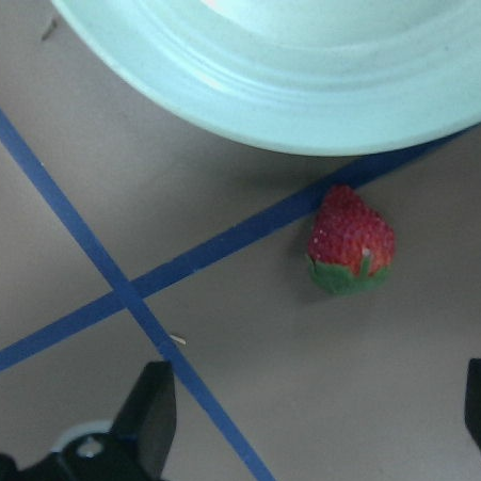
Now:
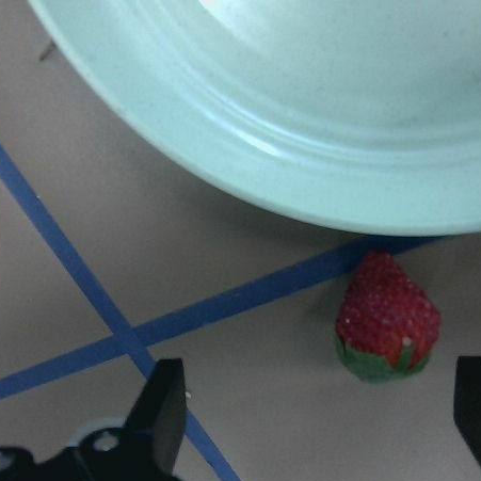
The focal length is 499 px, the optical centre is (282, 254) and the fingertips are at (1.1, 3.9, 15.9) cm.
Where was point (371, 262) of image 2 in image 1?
[334, 193]
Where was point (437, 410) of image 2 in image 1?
[401, 317]
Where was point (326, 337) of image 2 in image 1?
[303, 270]
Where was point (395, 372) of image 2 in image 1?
[358, 280]
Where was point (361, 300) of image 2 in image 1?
[326, 222]
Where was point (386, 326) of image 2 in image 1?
[347, 240]
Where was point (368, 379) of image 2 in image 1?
[336, 289]
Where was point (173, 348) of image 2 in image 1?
[167, 296]
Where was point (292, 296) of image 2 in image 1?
[270, 236]
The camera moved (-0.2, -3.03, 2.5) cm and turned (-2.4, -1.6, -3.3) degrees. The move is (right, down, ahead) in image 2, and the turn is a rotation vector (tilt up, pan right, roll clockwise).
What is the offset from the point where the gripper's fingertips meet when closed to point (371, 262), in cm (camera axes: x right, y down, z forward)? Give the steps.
Match in image 1: (334, 193)
Lens distortion: small
With the camera's turn undone = (334, 193) rotated by (2.4, 1.6, 3.3) degrees = (353, 175)
Disparity in y = 175 − 262 = -87 px
Pixels from centre = 175 − 254 = -79 px
Depth = (focal length × move down − pixels from centre × move ahead) ÷ disparity = (499 × (-3.03) − (-79) × 2.5) ÷ (-87) = (-1511.97 − (-197.5)) ÷ (-87) = -1314.47 ÷ (-87) = 15.1 cm
Right of the camera = (x − centre x) × depth ÷ focal length = (371 − 282) × 15.1 ÷ 499 = 2.7 cm
Down from the camera = (y − centre y) × depth ÷ focal length = (262 − 254) × 15.1 ÷ 499 = 0.2 cm
From the fingertips = (right, down, depth) − fingertips = (2.7, 0.2, 15.1) − (1.1, 3.9, 15.9) = (1.6, -3.7, -0.8) cm
If I closed now, would that point be between the fingertips? no
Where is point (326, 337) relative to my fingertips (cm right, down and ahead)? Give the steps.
Match in image 1: (303, 270)
Lens distortion: small
With the camera's turn undone = (303, 270) rotated by (2.4, 1.6, 3.3) degrees = (317, 251)
Disparity in y = 251 − 337 = -86 px
Pixels from centre = 251 − 254 = -3 px
Depth = (focal length × move down − pixels from centre × move ahead) ÷ disparity = (499 × (-3.03) − (-3) × 2.5) ÷ (-86) = (-1511.97 − (-7.5)) ÷ (-86) = -1504.47 ÷ (-86) = 17.5 cm
Right of the camera = (x − centre x) × depth ÷ focal length = (326 − 282) × 17.5 ÷ 499 = 1.5 cm
Down from the camera = (y − centre y) × depth ÷ focal length = (337 − 254) × 17.5 ÷ 499 = 2.9 cm
From the fingertips = (right, down, depth) − fingertips = (1.5, 2.9, 17.5) − (1.1, 3.9, 15.9) = (0.4, -1.0, 1.6) cm
If I closed now, would that point be between the fingertips? no
